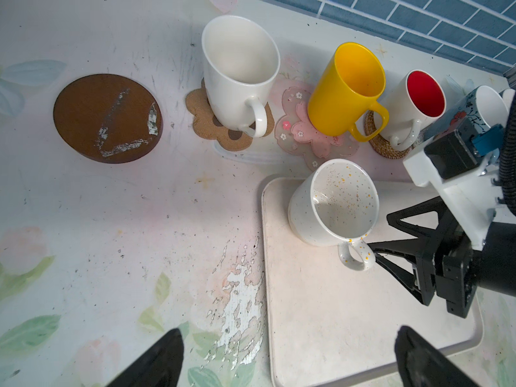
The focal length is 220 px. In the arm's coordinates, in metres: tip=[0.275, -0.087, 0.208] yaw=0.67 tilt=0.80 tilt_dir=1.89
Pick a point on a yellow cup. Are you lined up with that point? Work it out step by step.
Yellow cup: at (346, 87)
Where the gripper would land, going straight down: (237, 289)
Gap right in the picture ≈ 0.113 m
Gap up in the picture ≈ 0.234 m
Picture right, in the arm's axes = (cos(yaw), sin(yaw)) = (cos(0.67), sin(0.67)) = (0.784, 0.621)
Picture up, in the arm's axes = (-sin(yaw), cos(yaw)) = (-0.621, 0.784)
Move = gap right * picture right + gap up * picture up = 0.113 * (0.784, 0.621) + 0.234 * (-0.621, 0.784) = (-0.057, 0.254) m
Goal = tip + move = (0.275, -0.087) + (-0.057, 0.254) = (0.218, 0.167) m
Length of the move = sqrt((-0.057)^2 + 0.254^2) = 0.260 m
Lined up (within 0.02 m)? 0.260 >= 0.02, so no
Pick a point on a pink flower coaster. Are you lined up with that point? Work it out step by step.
Pink flower coaster: at (308, 140)
Where the gripper would land, going straight down: (237, 289)
Gap right in the picture ≈ 0.101 m
Gap up in the picture ≈ 0.215 m
Picture right, in the arm's axes = (cos(yaw), sin(yaw)) = (cos(0.67), sin(0.67)) = (0.784, 0.621)
Picture up, in the arm's axes = (-sin(yaw), cos(yaw)) = (-0.621, 0.784)
Move = gap right * picture right + gap up * picture up = 0.101 * (0.784, 0.621) + 0.215 * (-0.621, 0.784) = (-0.054, 0.231) m
Goal = tip + move = (0.275, -0.087) + (-0.054, 0.231) = (0.221, 0.144) m
Length of the move = sqrt((-0.054)^2 + 0.231^2) = 0.237 m
Lined up (within 0.02 m)? 0.237 >= 0.02, so no
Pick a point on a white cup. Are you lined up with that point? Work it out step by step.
White cup: at (238, 66)
Where the gripper would land, going straight down: (237, 289)
Gap right in the picture ≈ -0.022 m
Gap up in the picture ≈ 0.262 m
Picture right, in the arm's axes = (cos(yaw), sin(yaw)) = (cos(0.67), sin(0.67)) = (0.784, 0.621)
Picture up, in the arm's axes = (-sin(yaw), cos(yaw)) = (-0.621, 0.784)
Move = gap right * picture right + gap up * picture up = -0.022 * (0.784, 0.621) + 0.262 * (-0.621, 0.784) = (-0.180, 0.192) m
Goal = tip + move = (0.275, -0.087) + (-0.180, 0.192) = (0.095, 0.105) m
Length of the move = sqrt((-0.180)^2 + 0.192^2) = 0.263 m
Lined up (within 0.02 m)? 0.263 >= 0.02, so no
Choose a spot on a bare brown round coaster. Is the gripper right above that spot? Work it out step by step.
Bare brown round coaster: at (107, 119)
Where the gripper would land, going straight down: (237, 289)
Gap right in the picture ≈ -0.166 m
Gap up in the picture ≈ 0.188 m
Picture right, in the arm's axes = (cos(yaw), sin(yaw)) = (cos(0.67), sin(0.67)) = (0.784, 0.621)
Picture up, in the arm's axes = (-sin(yaw), cos(yaw)) = (-0.621, 0.784)
Move = gap right * picture right + gap up * picture up = -0.166 * (0.784, 0.621) + 0.188 * (-0.621, 0.784) = (-0.247, 0.044) m
Goal = tip + move = (0.275, -0.087) + (-0.247, 0.044) = (0.028, -0.043) m
Length of the move = sqrt((-0.247)^2 + 0.044^2) = 0.251 m
Lined up (within 0.02 m)? 0.251 >= 0.02, so no
